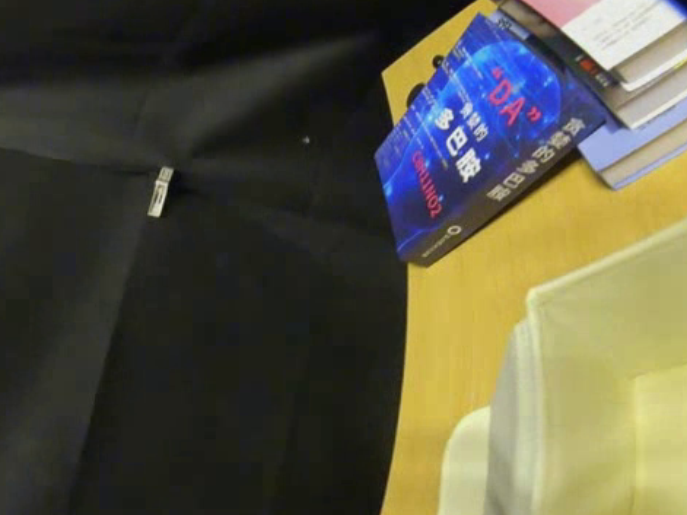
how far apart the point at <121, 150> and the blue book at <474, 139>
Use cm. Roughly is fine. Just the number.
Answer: 69
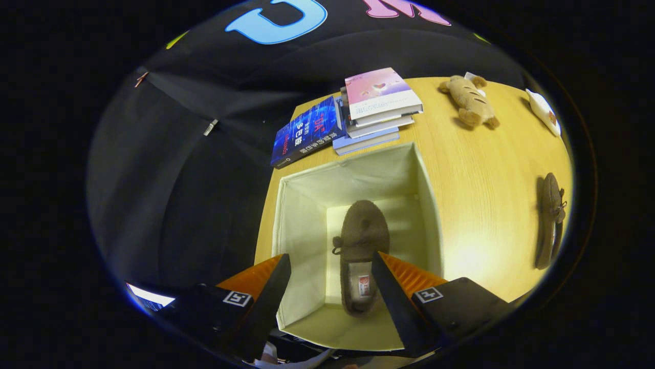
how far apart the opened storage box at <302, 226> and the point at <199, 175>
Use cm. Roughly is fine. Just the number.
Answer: 71
